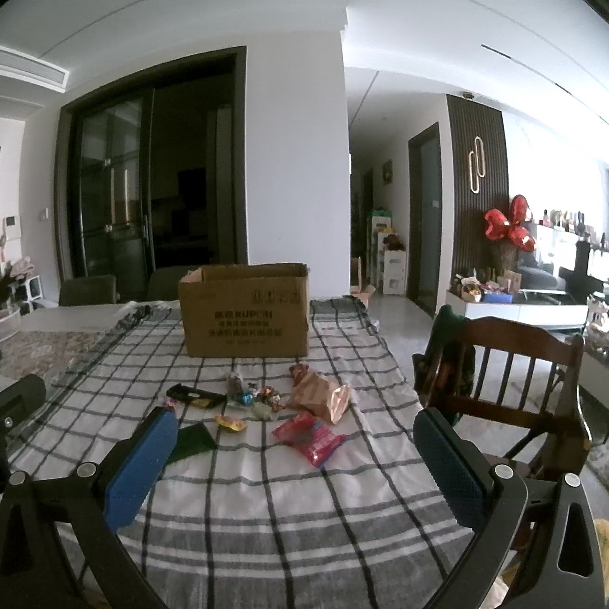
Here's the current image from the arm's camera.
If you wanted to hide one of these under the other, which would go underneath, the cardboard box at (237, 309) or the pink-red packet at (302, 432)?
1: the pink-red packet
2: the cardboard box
1

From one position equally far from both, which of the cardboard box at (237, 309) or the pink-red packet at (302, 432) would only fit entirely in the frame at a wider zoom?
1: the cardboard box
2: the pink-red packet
1

